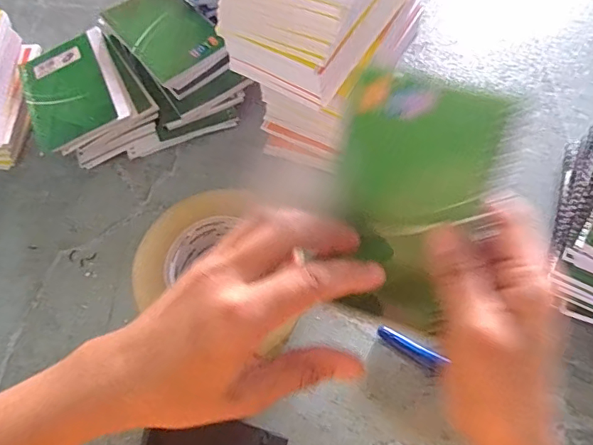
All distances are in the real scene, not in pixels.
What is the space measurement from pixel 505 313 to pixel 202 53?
385mm

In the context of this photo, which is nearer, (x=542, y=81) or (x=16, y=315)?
(x=16, y=315)

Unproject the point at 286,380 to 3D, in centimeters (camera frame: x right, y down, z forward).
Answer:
(-0.4, 7.2, 22.3)

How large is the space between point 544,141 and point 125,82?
1.341 feet

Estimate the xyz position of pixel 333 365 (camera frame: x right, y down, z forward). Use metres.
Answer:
(0.018, 0.067, 0.228)

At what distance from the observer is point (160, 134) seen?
18.83 inches

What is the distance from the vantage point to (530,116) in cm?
46.9

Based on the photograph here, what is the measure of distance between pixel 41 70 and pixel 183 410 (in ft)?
1.453

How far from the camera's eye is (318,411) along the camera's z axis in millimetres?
366

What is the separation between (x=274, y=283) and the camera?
21.2cm

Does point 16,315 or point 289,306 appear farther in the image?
point 16,315

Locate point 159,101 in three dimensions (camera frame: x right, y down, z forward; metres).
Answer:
(-0.135, -0.120, 0.481)

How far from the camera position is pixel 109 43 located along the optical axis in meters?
0.524

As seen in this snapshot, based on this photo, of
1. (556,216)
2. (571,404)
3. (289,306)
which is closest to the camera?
(289,306)

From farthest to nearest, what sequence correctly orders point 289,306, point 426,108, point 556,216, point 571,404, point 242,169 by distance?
point 242,169 > point 556,216 > point 571,404 > point 426,108 > point 289,306

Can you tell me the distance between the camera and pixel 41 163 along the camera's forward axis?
492 mm

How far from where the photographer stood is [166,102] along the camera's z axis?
48.1cm

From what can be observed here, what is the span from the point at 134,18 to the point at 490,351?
487mm

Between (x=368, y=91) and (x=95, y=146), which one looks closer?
(x=368, y=91)

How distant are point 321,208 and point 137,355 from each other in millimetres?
113

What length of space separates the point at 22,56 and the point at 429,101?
1.584ft

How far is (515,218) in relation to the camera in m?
0.233

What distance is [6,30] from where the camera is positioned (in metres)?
0.500
